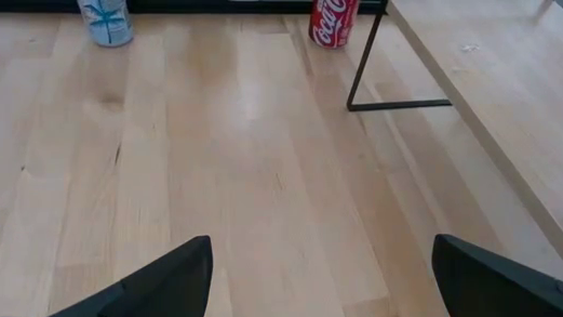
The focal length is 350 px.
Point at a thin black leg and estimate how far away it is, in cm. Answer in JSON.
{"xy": [359, 108], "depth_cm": 45.5}
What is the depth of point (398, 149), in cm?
42.2
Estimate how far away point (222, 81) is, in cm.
45.9
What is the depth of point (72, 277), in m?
0.289
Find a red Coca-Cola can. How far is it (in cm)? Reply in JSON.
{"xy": [339, 20], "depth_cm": 50.7}
